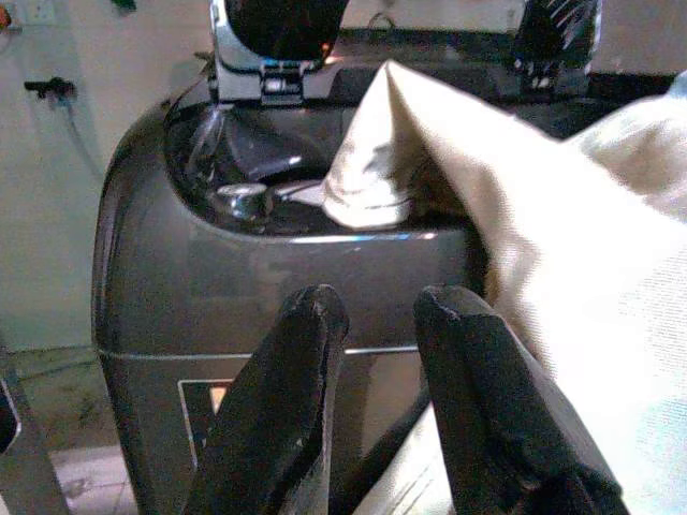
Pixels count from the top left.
Measured point to point, the garment @ [557, 247] and point [575, 335] are 2.4 cm apart.
As for point [481, 363] and the garment @ [557, 247], the farther away is the garment @ [557, 247].
Of point [633, 421] and point [259, 19], the one in front from the camera's view is point [633, 421].
Looking through the camera, point [161, 171] is about 18.7 cm away.
Behind point [575, 335], at a greater camera distance, sits point [275, 73], by 28.1 cm.
The distance from the camera to point [648, 128] comes out to 15.3 cm.
Between point [275, 73] and point [648, 128], the distance is 32.1 cm.
